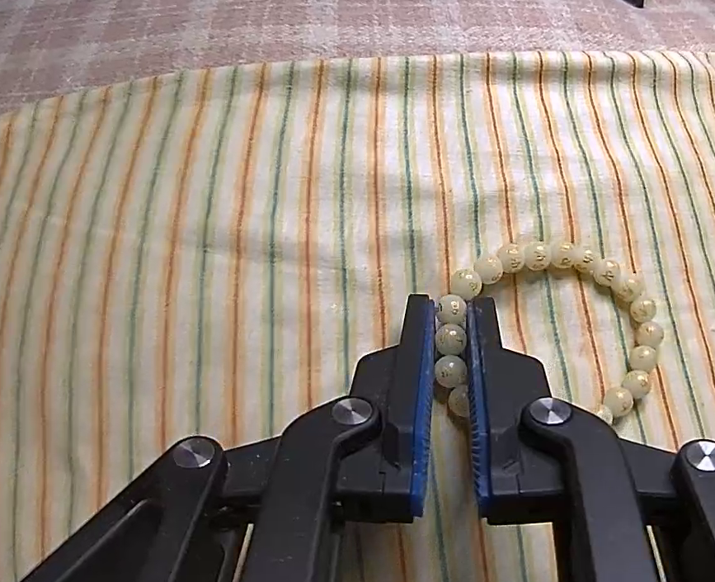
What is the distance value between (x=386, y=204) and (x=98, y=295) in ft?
0.281

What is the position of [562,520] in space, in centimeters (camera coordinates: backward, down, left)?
(-7.0, 3.8, -3.0)

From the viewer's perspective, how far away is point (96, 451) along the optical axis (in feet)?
0.378

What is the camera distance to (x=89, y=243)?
5.28 inches

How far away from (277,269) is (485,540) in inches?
3.35

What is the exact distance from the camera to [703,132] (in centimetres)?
14.9

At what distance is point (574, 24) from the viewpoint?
0.561 feet

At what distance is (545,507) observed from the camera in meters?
0.072

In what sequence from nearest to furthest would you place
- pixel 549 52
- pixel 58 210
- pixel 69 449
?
1. pixel 69 449
2. pixel 58 210
3. pixel 549 52

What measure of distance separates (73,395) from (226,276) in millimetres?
55

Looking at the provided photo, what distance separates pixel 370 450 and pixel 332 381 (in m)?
0.043

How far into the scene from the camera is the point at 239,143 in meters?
0.147

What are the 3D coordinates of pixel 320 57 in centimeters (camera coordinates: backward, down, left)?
(-16.1, -7.9, 1.5)

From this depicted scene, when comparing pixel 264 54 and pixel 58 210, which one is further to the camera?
pixel 264 54

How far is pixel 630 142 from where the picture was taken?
0.483ft

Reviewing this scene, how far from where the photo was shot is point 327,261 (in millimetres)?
134

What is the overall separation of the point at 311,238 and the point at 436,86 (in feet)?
0.219

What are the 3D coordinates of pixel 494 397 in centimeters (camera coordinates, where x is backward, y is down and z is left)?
(-8.8, 2.0, -2.4)

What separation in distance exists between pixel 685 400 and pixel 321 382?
9.8 cm

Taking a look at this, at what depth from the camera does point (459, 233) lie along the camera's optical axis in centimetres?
13.7

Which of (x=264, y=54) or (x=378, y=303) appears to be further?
(x=264, y=54)

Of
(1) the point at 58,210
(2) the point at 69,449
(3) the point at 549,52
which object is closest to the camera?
(2) the point at 69,449
